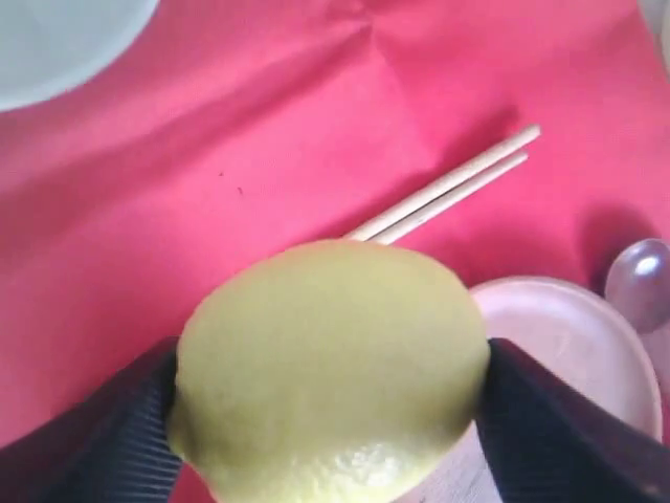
1. What's the distance from my viewpoint to the yellow lemon at x=330, y=352 in cm? Number only.
9.2
2. What's the depth of pixel x=667, y=357 in this frame in cm? Number only.
27.0
3. Need depth of the spoon at x=640, y=284 from the camera. Answer in cm. Number only.
26.3
4. Please estimate how far pixel x=667, y=357 lies from the spoon at x=640, y=284. Answer in cm. Number only.
4.4
5. Is pixel x=157, y=432 located more distant from the camera compared to pixel x=649, y=243?
nope
6. How far apart are the yellow lemon at x=330, y=352 and pixel x=430, y=341 in real space, point to point in cm? Number only.
2.0
7. distance camera pixel x=383, y=103
Answer in cm. Number only.
23.8
8. Pixel x=649, y=149 is it farther from camera than pixel x=430, y=341?
yep
